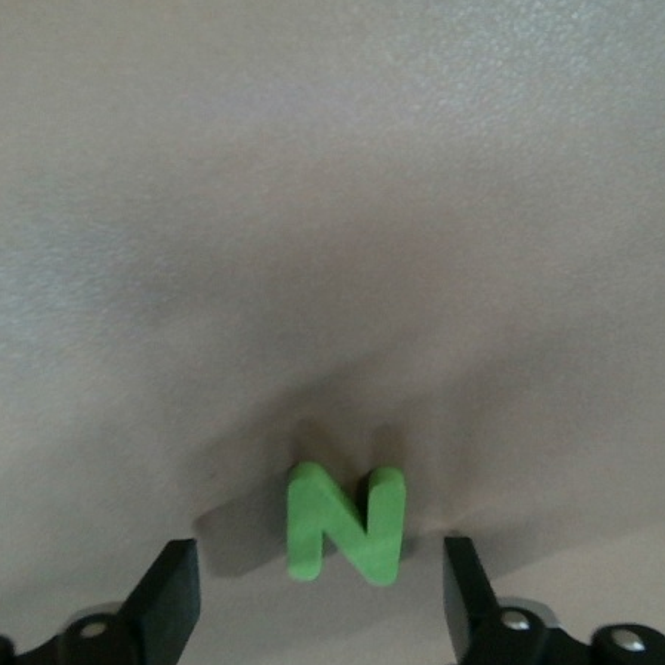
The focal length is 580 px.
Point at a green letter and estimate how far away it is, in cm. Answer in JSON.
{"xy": [322, 511], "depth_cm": 13.9}
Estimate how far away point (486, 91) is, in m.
0.11
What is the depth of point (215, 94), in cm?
11.6
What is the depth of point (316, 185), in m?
0.12
